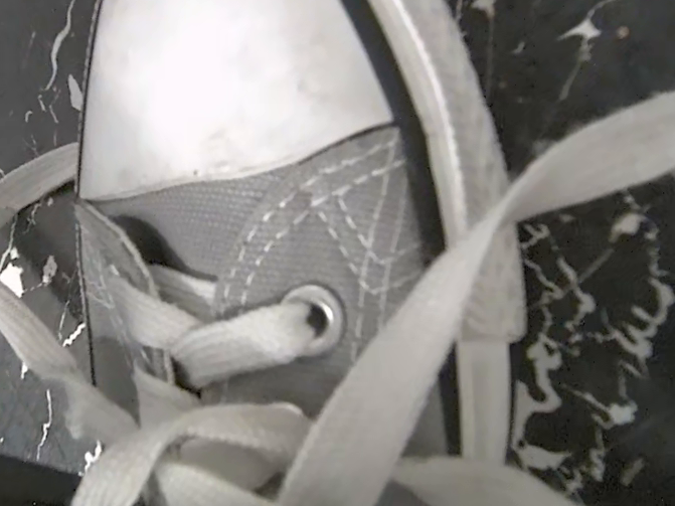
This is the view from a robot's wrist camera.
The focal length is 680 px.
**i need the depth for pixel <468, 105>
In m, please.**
About 0.107 metres from the camera.

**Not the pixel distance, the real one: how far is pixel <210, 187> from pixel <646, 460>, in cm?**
roughly 8.2 centimetres

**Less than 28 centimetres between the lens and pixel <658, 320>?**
Yes.

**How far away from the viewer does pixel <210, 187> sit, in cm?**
Roughly 10.6 centimetres from the viewpoint.

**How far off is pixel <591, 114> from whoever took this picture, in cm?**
That's 12.4 centimetres.

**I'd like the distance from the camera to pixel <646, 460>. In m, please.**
Close to 0.121 metres.

